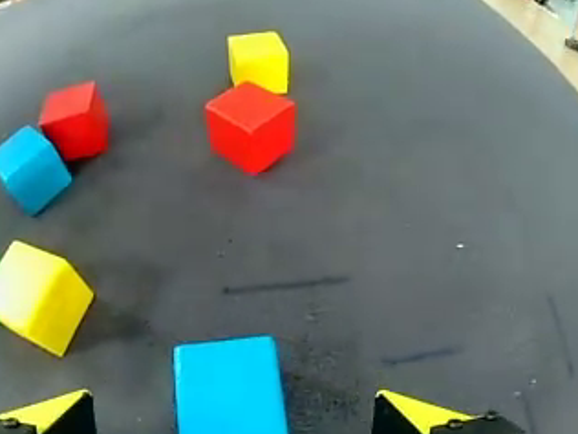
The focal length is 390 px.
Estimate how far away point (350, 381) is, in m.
0.132
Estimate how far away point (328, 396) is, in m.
0.130
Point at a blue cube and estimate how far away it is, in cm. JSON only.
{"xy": [227, 390], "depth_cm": 10.4}
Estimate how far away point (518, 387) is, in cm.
12.4
